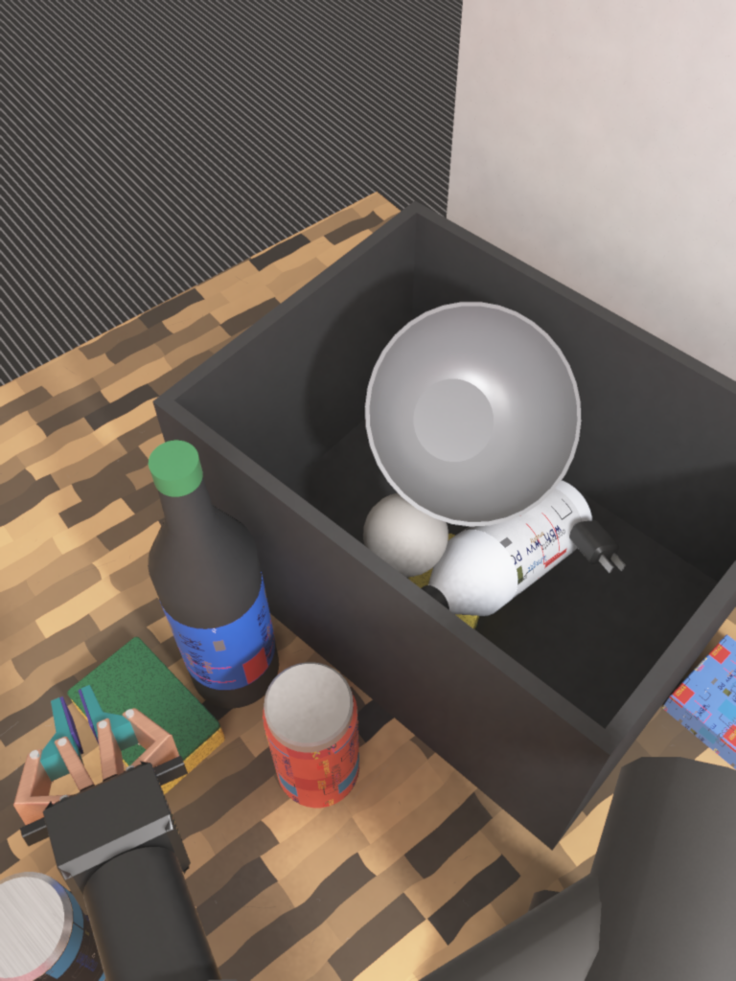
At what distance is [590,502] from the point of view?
908 mm

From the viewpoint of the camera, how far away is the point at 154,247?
81.93 inches

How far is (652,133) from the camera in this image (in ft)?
3.121

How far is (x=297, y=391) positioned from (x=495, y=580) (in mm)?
244

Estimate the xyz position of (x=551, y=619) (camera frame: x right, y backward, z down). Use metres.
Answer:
(0.162, -0.839, 0.114)

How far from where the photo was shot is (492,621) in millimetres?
838

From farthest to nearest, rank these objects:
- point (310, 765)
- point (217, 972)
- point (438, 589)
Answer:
point (438, 589) > point (310, 765) > point (217, 972)

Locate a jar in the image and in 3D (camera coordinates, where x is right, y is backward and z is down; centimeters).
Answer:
(312, 734), at (-3.7, -64.0, 16.4)

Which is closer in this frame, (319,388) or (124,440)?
(319,388)

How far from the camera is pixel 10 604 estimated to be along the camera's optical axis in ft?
2.805

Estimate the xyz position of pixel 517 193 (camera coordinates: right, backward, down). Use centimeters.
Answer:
(18.3, -117.0, -36.4)

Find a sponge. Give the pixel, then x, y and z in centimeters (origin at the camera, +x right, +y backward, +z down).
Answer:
[154, 698], at (-17.2, -76.6, 16.8)

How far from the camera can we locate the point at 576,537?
786 mm

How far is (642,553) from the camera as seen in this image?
876 mm

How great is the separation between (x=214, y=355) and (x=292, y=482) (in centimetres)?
22.4

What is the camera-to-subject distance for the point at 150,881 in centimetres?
43.4

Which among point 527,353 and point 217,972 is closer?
point 217,972

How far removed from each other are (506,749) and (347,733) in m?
0.111

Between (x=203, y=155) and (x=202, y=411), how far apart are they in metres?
1.710
